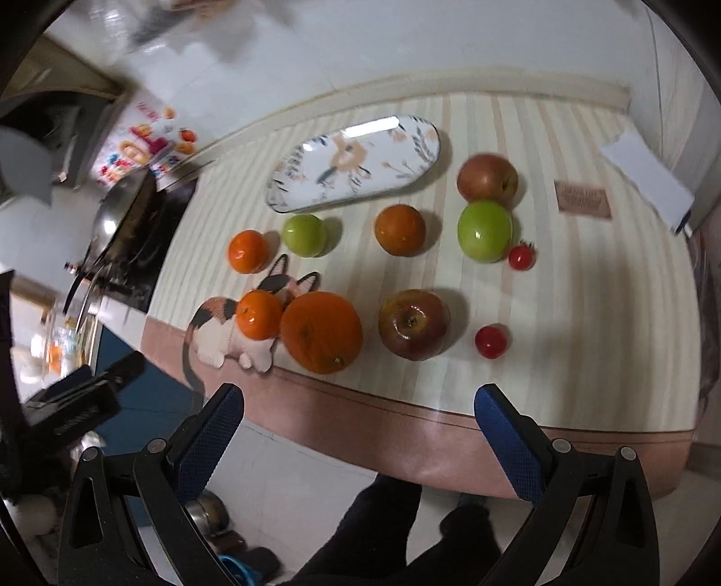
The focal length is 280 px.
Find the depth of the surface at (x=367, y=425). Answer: 25.9 centimetres
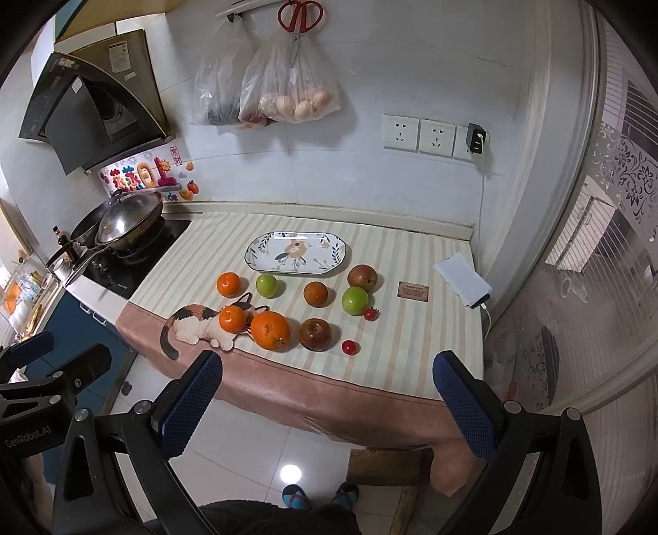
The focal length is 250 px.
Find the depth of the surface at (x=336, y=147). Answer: 61.0 centimetres
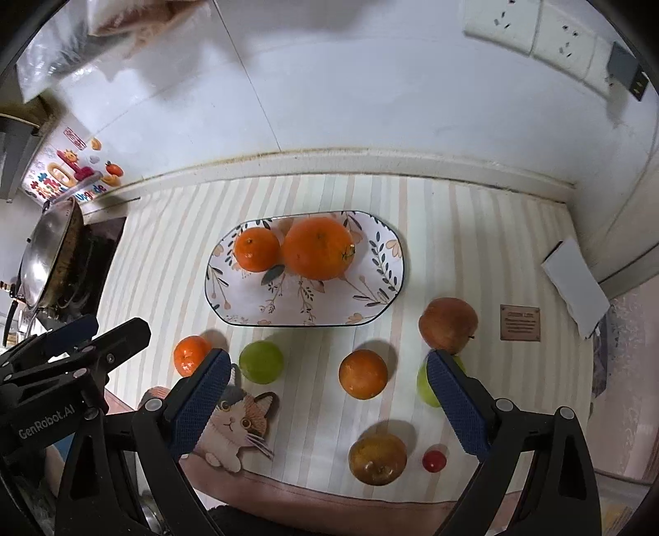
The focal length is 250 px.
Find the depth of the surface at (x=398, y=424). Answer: 26.3 centimetres
